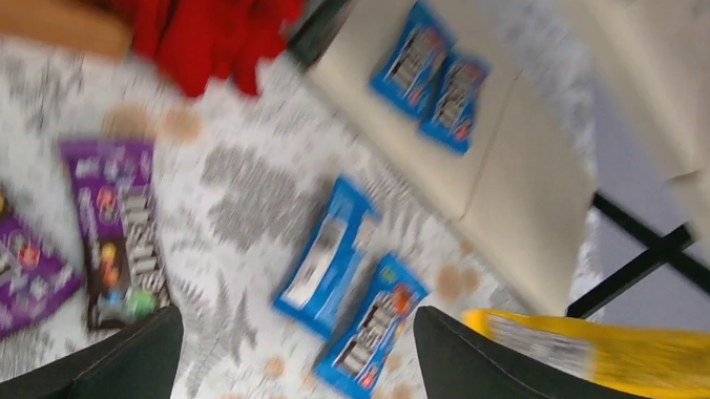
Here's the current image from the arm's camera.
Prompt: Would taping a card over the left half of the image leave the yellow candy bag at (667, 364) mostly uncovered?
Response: Yes

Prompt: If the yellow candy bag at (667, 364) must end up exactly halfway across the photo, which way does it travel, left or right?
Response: Left

